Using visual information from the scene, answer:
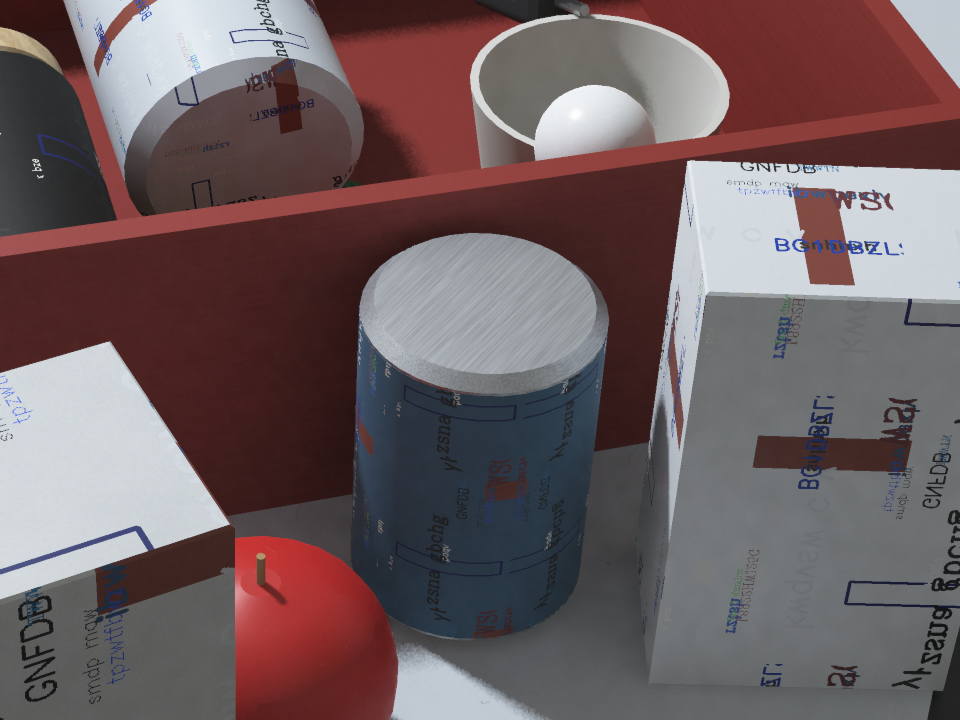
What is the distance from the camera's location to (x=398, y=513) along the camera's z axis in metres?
0.778

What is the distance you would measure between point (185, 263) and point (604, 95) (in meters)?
0.150

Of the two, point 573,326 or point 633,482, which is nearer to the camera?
point 573,326

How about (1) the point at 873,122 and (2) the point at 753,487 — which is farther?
(1) the point at 873,122

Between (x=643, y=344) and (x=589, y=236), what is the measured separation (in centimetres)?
5.5

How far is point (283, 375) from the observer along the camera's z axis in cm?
81.3

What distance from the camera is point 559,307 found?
2.501ft

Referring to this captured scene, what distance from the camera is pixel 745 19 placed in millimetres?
985

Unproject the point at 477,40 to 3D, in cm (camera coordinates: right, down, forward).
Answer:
(-0.1, -13.1, 106.3)

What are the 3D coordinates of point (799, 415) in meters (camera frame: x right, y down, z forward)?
(0.090, 0.016, 0.727)

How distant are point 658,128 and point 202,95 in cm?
18.1

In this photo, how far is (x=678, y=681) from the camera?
2.618 feet

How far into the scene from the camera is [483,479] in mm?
759

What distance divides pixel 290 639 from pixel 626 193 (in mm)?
190

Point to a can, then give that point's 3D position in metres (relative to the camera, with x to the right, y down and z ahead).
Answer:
[475, 433], at (-0.001, 0.021, 0.747)

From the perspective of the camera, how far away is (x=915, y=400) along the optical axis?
725 millimetres

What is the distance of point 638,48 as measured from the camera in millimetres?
929

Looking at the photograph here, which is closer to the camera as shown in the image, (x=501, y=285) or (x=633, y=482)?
(x=501, y=285)
